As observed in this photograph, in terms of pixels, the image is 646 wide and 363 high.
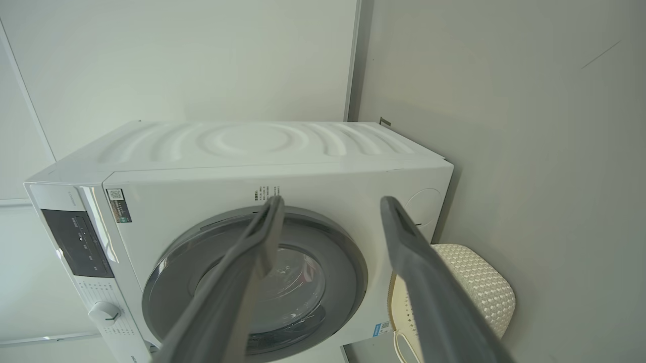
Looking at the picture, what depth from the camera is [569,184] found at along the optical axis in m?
0.354

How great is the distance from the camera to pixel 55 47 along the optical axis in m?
0.696

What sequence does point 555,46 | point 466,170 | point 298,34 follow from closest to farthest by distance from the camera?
point 555,46
point 466,170
point 298,34

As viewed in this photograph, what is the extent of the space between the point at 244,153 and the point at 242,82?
0.485 metres

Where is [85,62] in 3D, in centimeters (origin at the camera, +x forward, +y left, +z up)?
(73.5, 72.9, 42.0)

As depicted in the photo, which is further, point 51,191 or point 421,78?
point 421,78

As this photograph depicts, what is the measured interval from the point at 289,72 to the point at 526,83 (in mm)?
729

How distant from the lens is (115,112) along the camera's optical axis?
2.694 feet

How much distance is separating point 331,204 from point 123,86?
0.818 meters

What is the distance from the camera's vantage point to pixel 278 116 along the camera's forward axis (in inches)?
38.33

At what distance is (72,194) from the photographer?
0.383 m

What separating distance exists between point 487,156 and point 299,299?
1.844ft

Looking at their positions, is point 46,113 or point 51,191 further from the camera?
point 46,113

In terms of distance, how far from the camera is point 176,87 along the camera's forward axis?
2.748 ft

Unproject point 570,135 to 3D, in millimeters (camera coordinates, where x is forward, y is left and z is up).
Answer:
(350, -364, 93)

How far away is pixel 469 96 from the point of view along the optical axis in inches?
21.07

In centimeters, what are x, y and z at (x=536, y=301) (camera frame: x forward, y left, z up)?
(40.4, -36.1, -17.3)

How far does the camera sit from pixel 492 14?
465 millimetres

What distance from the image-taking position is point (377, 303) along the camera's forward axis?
688 millimetres

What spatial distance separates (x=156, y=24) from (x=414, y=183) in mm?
883

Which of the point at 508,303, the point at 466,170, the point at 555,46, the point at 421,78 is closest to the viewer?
the point at 555,46

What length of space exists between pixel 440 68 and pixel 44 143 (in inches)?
48.91

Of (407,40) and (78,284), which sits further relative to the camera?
(407,40)
